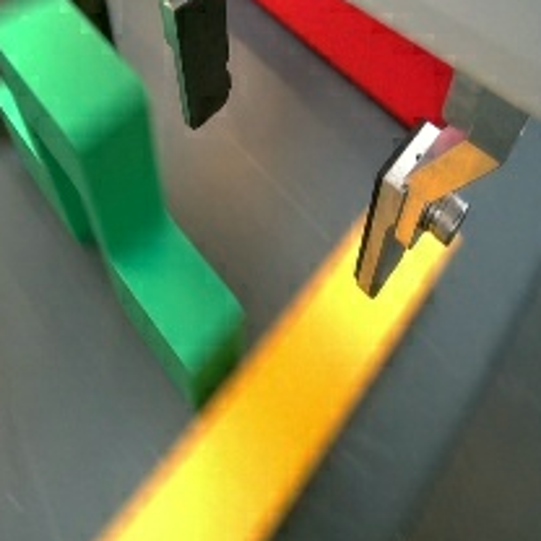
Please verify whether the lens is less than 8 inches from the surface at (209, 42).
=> yes
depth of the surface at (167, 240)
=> 7.1 inches
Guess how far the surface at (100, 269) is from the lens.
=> 8.8 inches
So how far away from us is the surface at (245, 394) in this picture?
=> 6.5 inches
